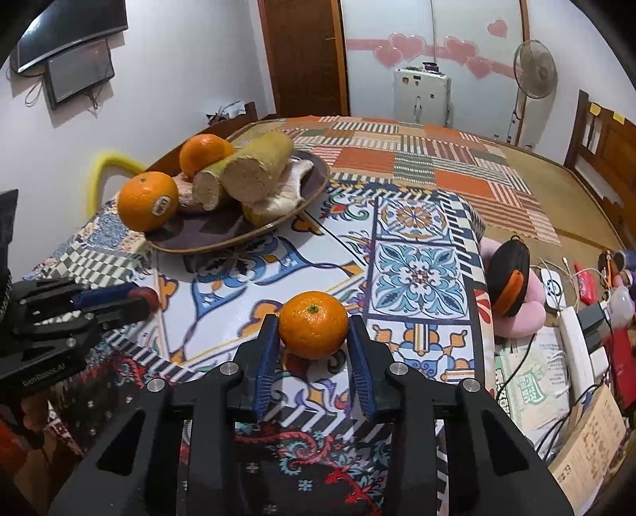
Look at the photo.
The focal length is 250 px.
(1) Copying the photo's arrangement of the large orange located at 202,151 and the small orange located at 314,323 onto a shelf, which side would the small orange located at 314,323 occupy, right or left?
Solution: right
(2) Suppose you stand behind the camera facing the same way. Which shoulder, right or left, is the shallow plate located at 219,228 closer to?
Solution: left
(3) Which arrow key, left or right, moves a cursor on this image from the large orange located at 202,151 toward the small orange located at 314,323?
Solution: right
(4) If you pan a magnifier downward starting at the photo's top edge, which of the large orange located at 202,151 or the small orange located at 314,323 does it pass over first?
Solution: the large orange
(5) Suppose a depth-based mist overlay is applied to the picture. Which of the large orange located at 202,151 or the small orange located at 314,323 would be hidden less by the mist?
Solution: the small orange
